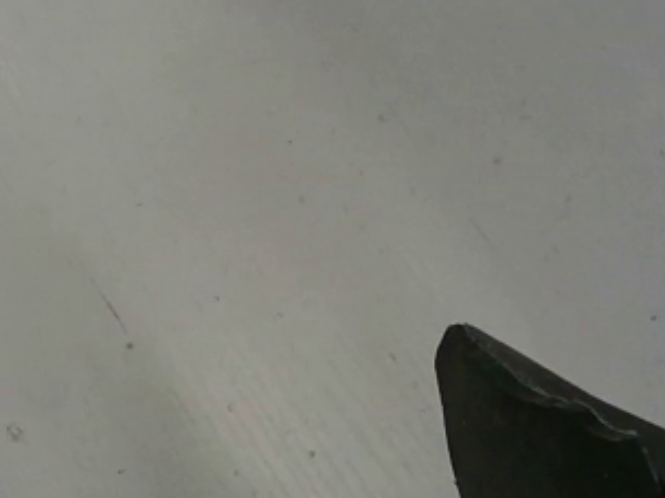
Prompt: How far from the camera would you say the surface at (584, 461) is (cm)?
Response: Roughly 9.9 cm

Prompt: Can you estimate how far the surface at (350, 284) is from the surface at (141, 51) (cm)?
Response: Roughly 12.1 cm

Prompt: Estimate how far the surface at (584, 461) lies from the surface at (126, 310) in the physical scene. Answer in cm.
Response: Roughly 22.2 cm

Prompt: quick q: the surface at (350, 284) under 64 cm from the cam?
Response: Yes

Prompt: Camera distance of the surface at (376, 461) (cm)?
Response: Roughly 29.9 cm

